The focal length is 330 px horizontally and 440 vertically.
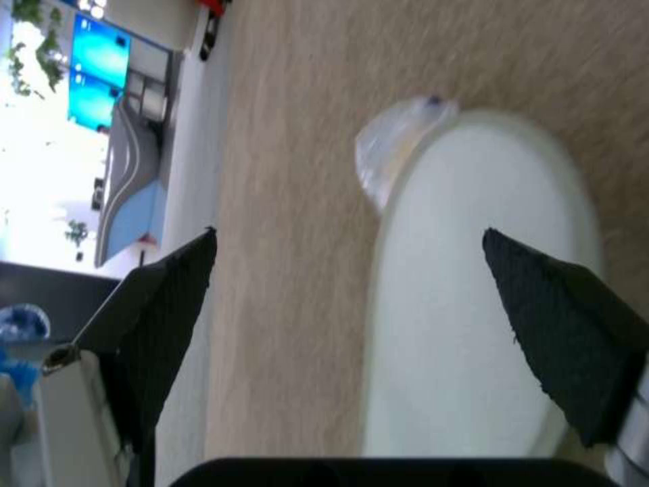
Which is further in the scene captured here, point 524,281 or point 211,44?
point 211,44

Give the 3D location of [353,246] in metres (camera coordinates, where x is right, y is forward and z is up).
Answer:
(0.031, 0.338, -0.003)

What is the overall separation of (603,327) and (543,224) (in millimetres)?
126

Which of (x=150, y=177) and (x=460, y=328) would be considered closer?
(x=460, y=328)

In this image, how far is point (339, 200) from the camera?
0.372 meters

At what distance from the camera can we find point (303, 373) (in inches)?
15.67

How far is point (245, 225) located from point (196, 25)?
1.189 metres

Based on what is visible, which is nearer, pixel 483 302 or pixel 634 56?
pixel 634 56

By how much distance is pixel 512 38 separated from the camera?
8.38 inches

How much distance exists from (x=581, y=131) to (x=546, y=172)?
2.2 centimetres

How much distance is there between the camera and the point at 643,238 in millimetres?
151

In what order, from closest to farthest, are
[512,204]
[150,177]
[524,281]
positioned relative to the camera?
[524,281] < [512,204] < [150,177]

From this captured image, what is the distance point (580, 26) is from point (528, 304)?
6.07 inches

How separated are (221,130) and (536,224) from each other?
0.969 meters

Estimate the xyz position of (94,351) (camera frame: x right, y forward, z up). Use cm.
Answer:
(-4.9, 6.9, -1.7)

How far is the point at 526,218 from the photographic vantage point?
0.191 meters

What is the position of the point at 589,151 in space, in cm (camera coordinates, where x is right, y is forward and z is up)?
(14.2, 17.1, 3.7)

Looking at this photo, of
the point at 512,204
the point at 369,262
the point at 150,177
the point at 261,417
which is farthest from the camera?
the point at 150,177

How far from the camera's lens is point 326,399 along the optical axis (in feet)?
1.138

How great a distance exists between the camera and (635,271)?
0.495ft

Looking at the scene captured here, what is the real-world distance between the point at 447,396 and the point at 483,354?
1.40 inches

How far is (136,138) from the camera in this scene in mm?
3385

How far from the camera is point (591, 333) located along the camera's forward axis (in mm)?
76
